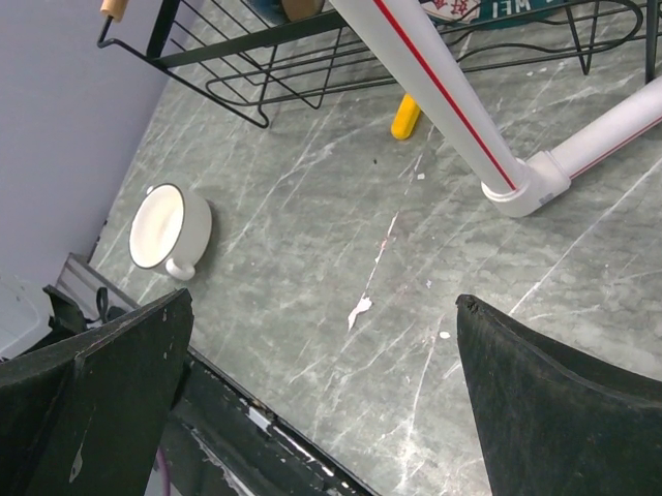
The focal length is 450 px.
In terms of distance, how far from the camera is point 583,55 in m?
0.345

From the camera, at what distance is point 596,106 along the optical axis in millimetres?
330

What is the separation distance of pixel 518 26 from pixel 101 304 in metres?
0.592

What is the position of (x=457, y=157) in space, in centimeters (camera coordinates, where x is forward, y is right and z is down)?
(38.6, 11.0, -7.8)

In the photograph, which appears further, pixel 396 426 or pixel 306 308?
pixel 306 308

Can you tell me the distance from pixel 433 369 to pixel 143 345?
0.275 m

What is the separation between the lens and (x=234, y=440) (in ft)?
1.457

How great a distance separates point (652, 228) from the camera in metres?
0.289

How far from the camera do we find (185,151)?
640 mm

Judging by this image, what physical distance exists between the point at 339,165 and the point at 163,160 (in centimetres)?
33.4

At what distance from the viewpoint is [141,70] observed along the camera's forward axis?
0.749m

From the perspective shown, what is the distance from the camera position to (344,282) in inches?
16.52

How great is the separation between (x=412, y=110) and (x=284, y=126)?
0.177 metres

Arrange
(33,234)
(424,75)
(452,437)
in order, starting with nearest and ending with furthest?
1. (424,75)
2. (452,437)
3. (33,234)

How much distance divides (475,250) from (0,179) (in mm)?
675

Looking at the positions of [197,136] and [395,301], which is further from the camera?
[197,136]

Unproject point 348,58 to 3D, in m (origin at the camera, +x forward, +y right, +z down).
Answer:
(0.497, 0.019, -0.211)

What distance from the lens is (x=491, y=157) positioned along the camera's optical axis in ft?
0.839

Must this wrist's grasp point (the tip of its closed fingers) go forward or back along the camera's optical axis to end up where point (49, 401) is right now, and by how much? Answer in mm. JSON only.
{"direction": "back", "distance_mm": 71}

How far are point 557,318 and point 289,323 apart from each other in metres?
0.243

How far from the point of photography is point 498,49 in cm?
39.2

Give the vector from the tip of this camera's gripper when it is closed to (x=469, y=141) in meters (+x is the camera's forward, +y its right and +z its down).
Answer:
(0.088, 0.077, -0.075)

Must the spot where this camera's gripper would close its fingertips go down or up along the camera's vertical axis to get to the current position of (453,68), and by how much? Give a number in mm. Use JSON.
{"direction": "up", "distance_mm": 97}

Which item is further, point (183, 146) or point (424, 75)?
point (183, 146)

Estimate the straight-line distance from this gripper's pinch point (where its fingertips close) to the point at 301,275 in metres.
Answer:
0.304

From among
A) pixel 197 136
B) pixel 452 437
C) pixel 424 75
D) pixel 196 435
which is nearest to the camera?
pixel 424 75

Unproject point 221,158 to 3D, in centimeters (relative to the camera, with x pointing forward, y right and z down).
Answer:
(58.6, -14.2, -11.7)
